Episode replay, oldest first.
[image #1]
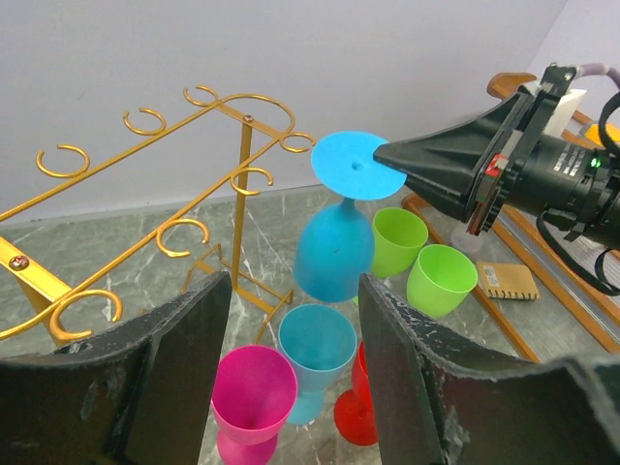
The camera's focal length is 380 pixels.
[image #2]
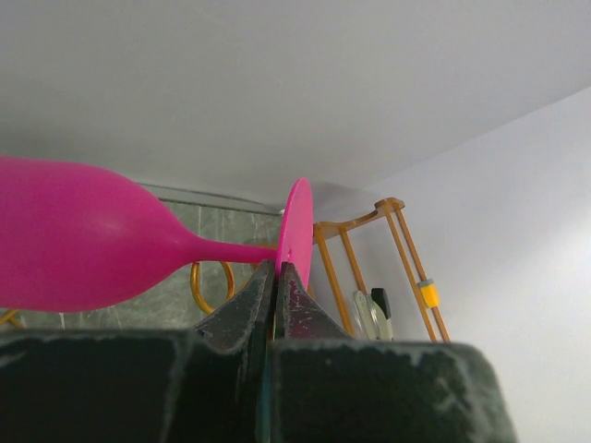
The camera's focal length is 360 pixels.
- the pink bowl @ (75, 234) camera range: 13.5 centimeters
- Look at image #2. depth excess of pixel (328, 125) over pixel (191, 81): 18.3 centimeters
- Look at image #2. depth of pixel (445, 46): 46.8 centimeters
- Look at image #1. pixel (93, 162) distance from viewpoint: 64.1 centimeters
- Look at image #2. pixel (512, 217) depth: 75.6 centimeters
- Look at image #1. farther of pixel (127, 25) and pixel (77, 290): Pixel (127, 25)
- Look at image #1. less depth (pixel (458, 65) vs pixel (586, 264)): Pixel (586, 264)
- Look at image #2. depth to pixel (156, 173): 58.9 centimeters
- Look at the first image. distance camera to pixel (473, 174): 25.2 centimeters
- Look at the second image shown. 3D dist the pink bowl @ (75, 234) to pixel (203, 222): 56.7 centimeters
